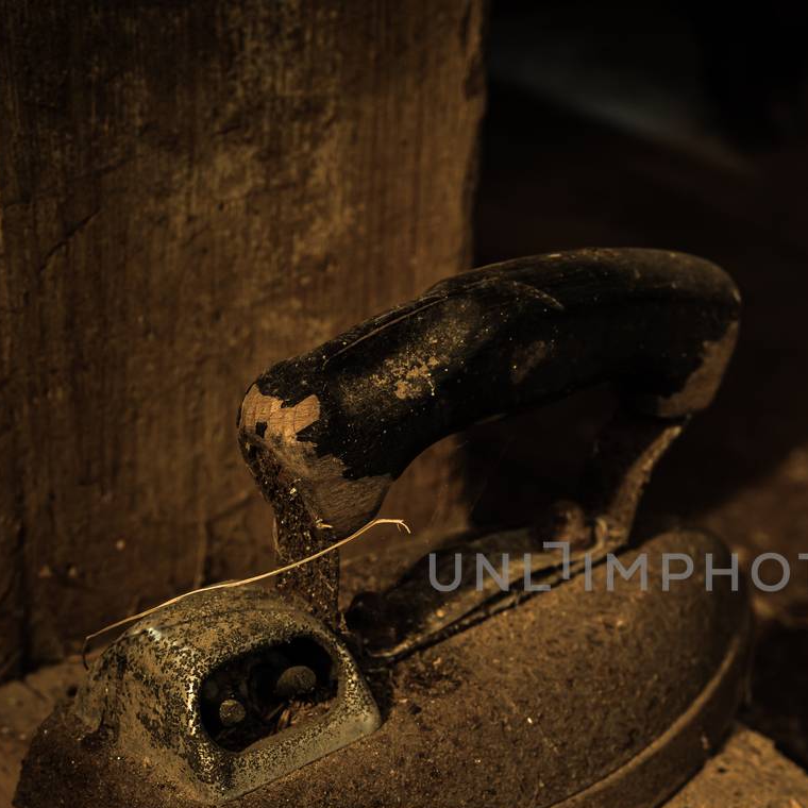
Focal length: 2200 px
How far from the camera would you say the antique flat iron is?
1: 97.1 centimetres 2: 45.6 centimetres
=> 2
depth of the black wooden handle
1: 43.4 centimetres 2: 29.7 centimetres
=> 1
depth of point [613, 748]
1: 22.8 centimetres 2: 46.7 centimetres
=> 2
How far away from the viewer does point [779, 624] sit?
1: 33.0 centimetres 2: 65.5 centimetres 3: 258.7 centimetres 4: 130.2 centimetres
=> 2
What's the distance from my viewpoint to point [6, 392]?
1: 46.8 centimetres 2: 94.0 centimetres
=> 1
